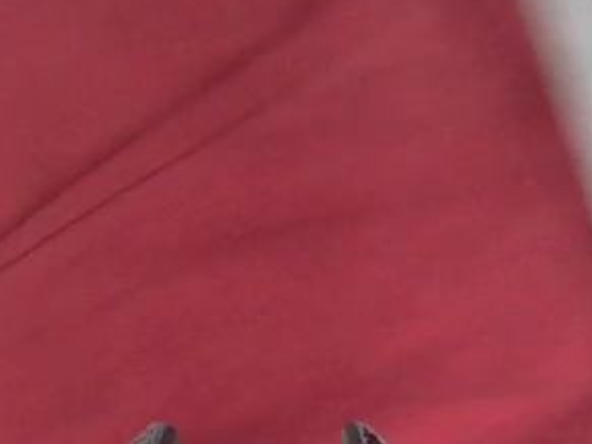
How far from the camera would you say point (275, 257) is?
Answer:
About 22 centimeters.
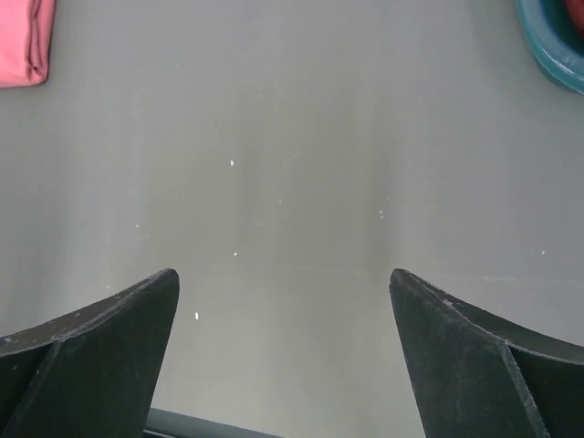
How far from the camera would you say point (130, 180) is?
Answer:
About 47 centimeters.
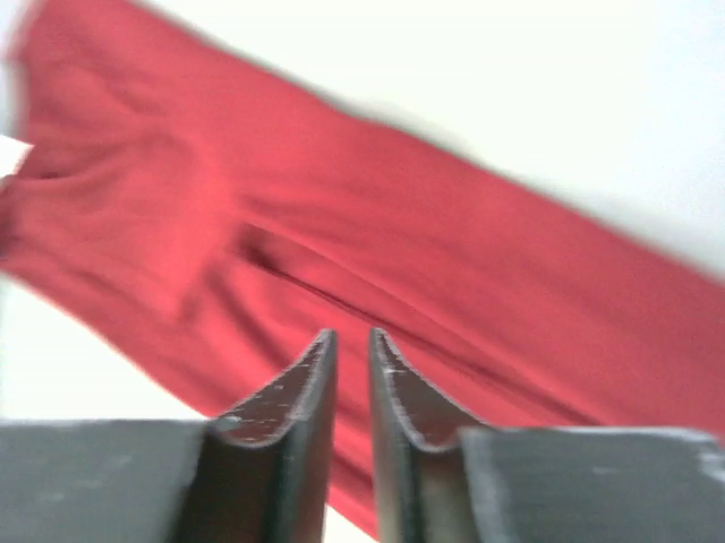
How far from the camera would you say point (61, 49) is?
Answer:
About 35 centimeters.
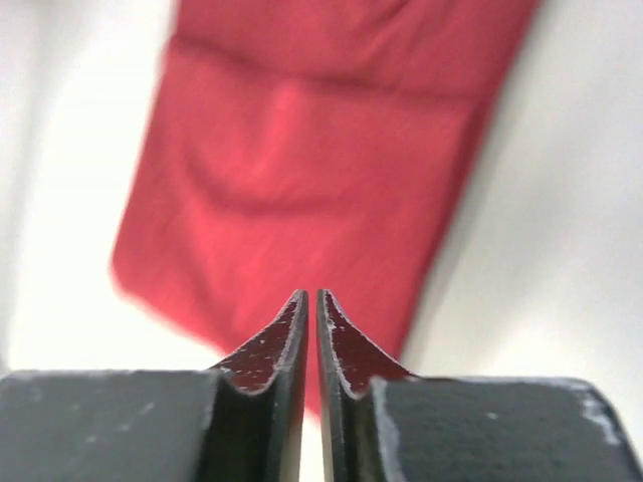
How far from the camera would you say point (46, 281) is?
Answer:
About 42 centimeters.
